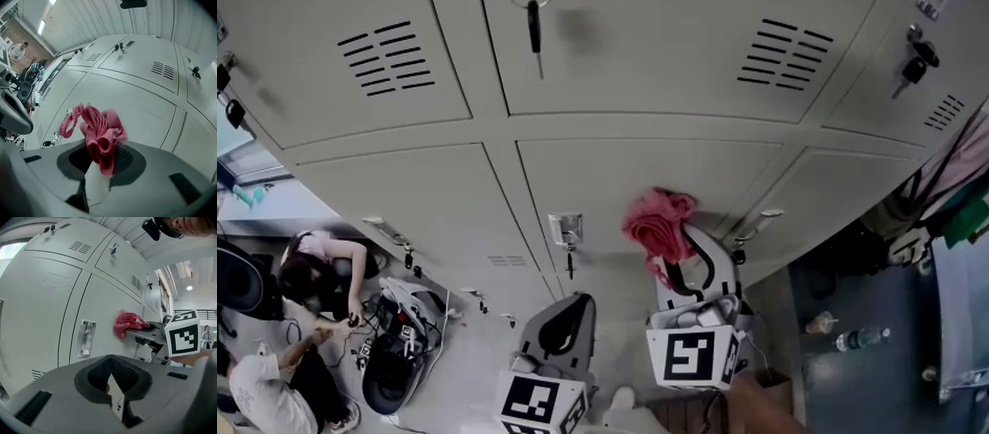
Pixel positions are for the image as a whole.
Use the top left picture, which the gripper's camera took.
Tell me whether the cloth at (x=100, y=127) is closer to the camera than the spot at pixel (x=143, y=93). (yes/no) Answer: Yes
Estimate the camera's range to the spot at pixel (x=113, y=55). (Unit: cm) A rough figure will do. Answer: Roughly 22 cm
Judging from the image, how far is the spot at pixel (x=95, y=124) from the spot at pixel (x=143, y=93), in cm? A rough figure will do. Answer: Roughly 12 cm
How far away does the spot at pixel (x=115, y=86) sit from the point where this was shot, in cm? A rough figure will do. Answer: Roughly 16 cm
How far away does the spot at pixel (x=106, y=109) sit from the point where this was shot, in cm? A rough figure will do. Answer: Roughly 15 cm
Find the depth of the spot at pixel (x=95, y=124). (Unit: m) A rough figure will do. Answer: Roughly 0.09 m
